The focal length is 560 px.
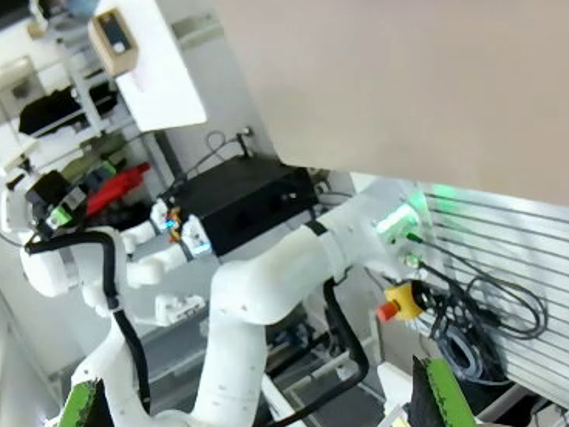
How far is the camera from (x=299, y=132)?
0.993 m

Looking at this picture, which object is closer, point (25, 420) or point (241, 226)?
point (241, 226)

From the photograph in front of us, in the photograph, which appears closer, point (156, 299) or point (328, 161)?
point (328, 161)

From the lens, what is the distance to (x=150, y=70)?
1.907m

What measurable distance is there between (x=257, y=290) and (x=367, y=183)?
13.65 inches

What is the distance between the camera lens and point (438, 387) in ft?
0.403

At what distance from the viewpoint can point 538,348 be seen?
0.886m

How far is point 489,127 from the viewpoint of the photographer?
577 millimetres

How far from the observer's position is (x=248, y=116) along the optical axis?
138.62 inches

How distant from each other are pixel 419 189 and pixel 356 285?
2207 millimetres

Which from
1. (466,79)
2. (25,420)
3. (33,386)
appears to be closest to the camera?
(466,79)

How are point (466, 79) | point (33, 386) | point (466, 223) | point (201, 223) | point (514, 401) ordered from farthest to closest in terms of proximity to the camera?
point (33, 386) > point (201, 223) > point (514, 401) > point (466, 223) > point (466, 79)

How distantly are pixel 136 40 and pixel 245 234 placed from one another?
4.053ft

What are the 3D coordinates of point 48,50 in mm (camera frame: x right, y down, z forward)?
(-2234, -1606, 4947)

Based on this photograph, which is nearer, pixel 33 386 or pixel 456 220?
pixel 456 220

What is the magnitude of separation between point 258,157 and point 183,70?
1.799 m

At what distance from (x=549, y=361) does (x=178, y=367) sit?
15.366 feet

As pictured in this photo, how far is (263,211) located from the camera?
2.858 metres

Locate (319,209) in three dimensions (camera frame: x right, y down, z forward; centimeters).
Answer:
(19.3, -2.2, 311.1)

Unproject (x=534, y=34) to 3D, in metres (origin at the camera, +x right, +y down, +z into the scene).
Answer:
(0.226, -0.163, 0.459)

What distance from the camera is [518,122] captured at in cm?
53.3

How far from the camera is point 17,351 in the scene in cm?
493.9

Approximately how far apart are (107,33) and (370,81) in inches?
58.27
